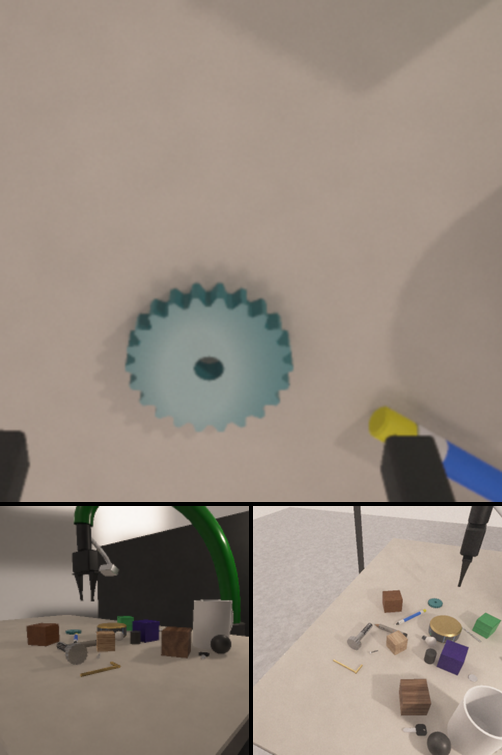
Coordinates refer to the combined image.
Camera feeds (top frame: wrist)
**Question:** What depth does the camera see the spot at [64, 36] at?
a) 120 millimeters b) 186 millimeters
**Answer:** b

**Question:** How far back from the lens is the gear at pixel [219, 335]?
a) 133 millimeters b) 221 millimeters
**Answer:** b

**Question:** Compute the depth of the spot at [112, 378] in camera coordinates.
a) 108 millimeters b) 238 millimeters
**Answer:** b

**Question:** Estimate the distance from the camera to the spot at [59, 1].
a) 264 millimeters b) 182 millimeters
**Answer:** b

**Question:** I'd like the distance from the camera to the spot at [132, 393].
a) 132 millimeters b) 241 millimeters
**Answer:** b

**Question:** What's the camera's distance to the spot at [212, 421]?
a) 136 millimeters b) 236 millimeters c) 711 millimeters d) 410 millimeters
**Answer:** b

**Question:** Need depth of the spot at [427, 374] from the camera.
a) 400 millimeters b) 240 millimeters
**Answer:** b

